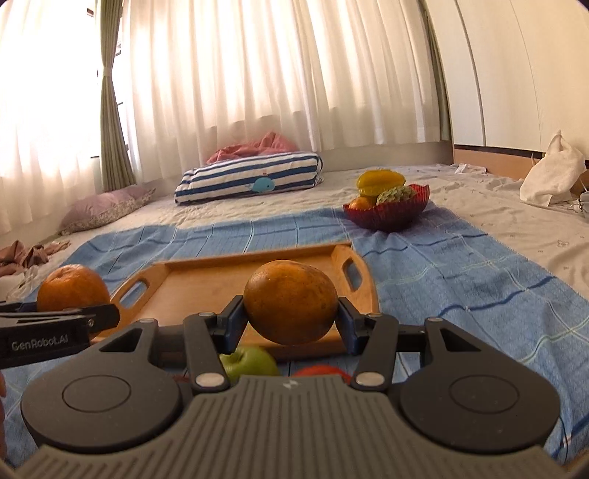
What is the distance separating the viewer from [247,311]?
4.89 inches

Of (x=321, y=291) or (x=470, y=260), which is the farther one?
(x=470, y=260)

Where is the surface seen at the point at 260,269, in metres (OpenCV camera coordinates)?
(-0.015, 0.017, 0.133)

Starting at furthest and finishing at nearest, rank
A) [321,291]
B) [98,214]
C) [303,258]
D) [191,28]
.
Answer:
1. [191,28]
2. [98,214]
3. [303,258]
4. [321,291]

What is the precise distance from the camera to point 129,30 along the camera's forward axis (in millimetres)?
1342

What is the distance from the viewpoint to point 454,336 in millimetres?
73

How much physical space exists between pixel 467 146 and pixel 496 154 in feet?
0.927

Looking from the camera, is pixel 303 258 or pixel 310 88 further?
pixel 310 88

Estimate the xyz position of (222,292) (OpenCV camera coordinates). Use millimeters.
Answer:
(-101, 85, 390)

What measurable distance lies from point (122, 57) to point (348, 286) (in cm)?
216.9

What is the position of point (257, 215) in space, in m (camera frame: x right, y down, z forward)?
(-0.105, -0.061, 0.862)

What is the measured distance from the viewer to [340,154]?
1673 mm

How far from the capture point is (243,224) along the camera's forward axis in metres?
0.699

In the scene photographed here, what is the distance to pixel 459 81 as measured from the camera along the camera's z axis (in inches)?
44.98

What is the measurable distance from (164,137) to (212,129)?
0.350 metres

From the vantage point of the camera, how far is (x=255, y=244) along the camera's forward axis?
595 mm

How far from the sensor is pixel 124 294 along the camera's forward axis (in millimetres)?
355

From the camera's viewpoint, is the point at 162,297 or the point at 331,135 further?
the point at 331,135

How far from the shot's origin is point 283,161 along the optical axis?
1.185m

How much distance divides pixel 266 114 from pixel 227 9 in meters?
0.852

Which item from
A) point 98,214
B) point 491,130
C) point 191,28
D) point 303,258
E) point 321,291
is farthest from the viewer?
point 191,28

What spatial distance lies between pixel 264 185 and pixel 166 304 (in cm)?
88.0

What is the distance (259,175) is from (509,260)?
1024mm
